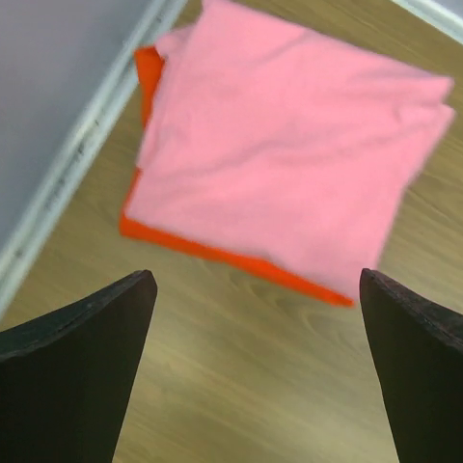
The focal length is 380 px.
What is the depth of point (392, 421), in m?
0.118
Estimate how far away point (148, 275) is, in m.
0.146
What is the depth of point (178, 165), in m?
0.327
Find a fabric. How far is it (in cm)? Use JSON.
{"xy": [289, 135], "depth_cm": 33.6}
